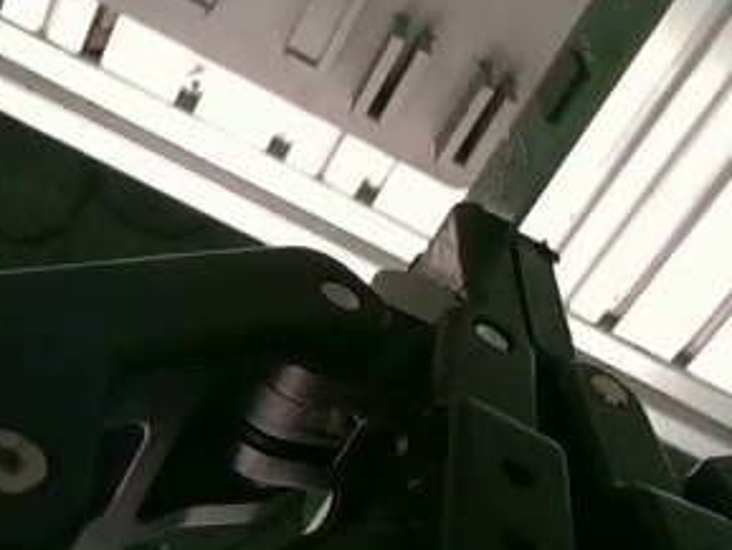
Q: Could you work out the distance between the surface at (330, 302) and the surface at (406, 158)?
A: about 288 millimeters
Q: Roughly how far is the surface at (11, 214) from the surface at (588, 216) in the actual scene?
A: about 1103 millimeters
Q: Does the gap between the lens and the surface at (340, 416) exceed 300 millimeters? Write 1 for yes and 0 for no.
A: 0
Q: quick check: the surface at (426, 285) or the surface at (79, 24) closer to cam?
A: the surface at (426, 285)
Q: How far back from the lens is the surface at (330, 302)?
A: about 116 millimeters
Q: Say how far the surface at (340, 416) is from the surface at (426, 285).
A: about 34 millimeters
Q: Need to know if the surface at (406, 158) is further from the camera than the surface at (11, 214). Write 1 for yes and 0 for no.
A: 0
Q: Depth to the surface at (588, 216), please.
A: about 413 millimeters
